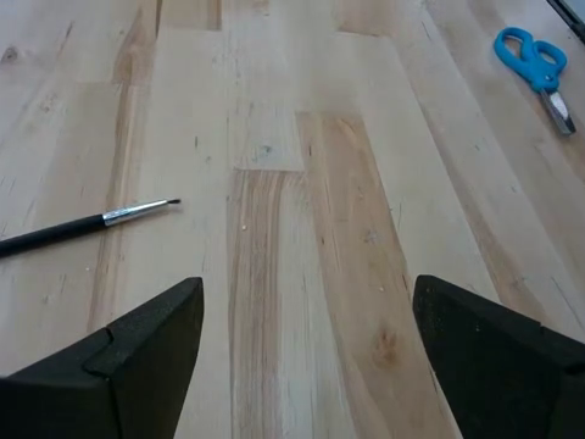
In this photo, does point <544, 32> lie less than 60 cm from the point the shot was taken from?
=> Yes.
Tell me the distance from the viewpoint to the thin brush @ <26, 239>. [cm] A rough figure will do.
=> 16 cm.
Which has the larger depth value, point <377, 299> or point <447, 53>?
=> Point <447, 53>.
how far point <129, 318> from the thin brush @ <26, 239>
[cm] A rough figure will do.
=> 12 cm.
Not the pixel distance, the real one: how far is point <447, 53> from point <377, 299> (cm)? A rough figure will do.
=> 22 cm.
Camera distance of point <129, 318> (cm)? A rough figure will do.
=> 8 cm.
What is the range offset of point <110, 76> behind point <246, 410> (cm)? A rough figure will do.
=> 8 cm.
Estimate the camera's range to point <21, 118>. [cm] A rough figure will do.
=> 20 cm.
